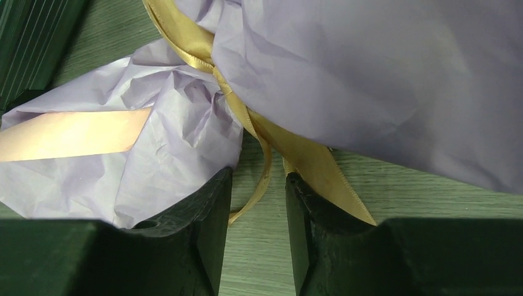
Should a person facing the camera turn left to look at the lilac paper at (164,161)?
no
To blur out the part of the lilac paper at (164,161) for privacy, which half of the image can stay sharp, left or right?
right
